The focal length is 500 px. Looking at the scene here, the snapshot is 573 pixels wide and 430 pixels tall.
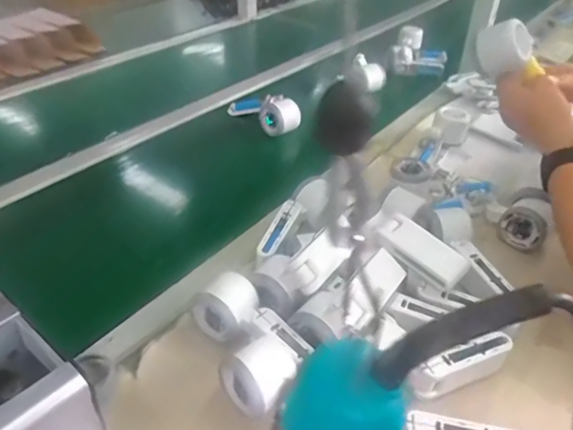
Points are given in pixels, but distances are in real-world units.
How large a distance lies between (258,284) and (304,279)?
0.05 meters

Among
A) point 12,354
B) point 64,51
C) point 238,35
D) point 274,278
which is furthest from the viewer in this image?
point 238,35

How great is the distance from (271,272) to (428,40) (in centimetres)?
144.8

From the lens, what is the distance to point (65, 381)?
0.31 metres

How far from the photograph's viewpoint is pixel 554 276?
604 millimetres

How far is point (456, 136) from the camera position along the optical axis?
33.26 inches

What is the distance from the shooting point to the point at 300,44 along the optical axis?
1504 millimetres

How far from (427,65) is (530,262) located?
62.3cm

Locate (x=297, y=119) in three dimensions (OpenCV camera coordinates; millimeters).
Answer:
(19, -165, 859)

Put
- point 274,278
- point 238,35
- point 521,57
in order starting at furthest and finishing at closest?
point 238,35 → point 521,57 → point 274,278

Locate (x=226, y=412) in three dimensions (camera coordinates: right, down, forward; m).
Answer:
(-0.052, 0.173, 0.437)

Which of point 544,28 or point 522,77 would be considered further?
point 544,28

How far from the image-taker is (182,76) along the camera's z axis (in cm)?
159.5

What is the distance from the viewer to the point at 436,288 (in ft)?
1.70

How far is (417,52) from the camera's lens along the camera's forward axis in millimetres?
1193

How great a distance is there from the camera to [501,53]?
23.08 inches

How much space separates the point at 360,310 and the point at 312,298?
0.06 meters

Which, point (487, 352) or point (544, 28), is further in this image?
point (544, 28)

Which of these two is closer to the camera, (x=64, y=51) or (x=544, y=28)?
(x=64, y=51)

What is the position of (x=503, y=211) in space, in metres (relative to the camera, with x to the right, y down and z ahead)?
(0.286, -0.004, 0.655)

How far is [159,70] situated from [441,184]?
45.93 inches

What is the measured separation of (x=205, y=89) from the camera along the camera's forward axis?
161.9cm

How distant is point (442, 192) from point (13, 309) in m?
0.56
